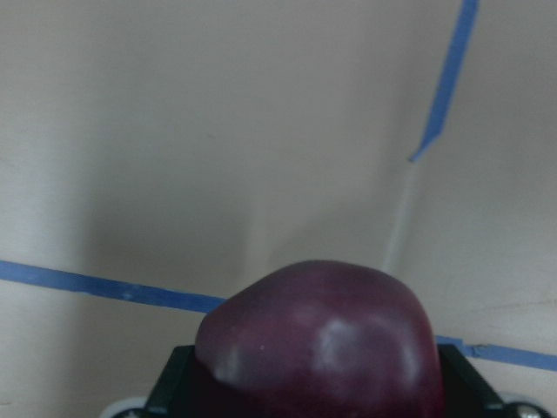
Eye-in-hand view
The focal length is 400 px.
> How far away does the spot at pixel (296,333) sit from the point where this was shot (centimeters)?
14.3 centimeters
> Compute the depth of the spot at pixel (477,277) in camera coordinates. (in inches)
9.1 inches
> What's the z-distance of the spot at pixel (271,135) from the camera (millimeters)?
208 millimeters
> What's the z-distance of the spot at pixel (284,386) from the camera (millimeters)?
139 millimeters
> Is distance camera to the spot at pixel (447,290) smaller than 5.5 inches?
no
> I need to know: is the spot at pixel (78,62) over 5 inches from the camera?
yes
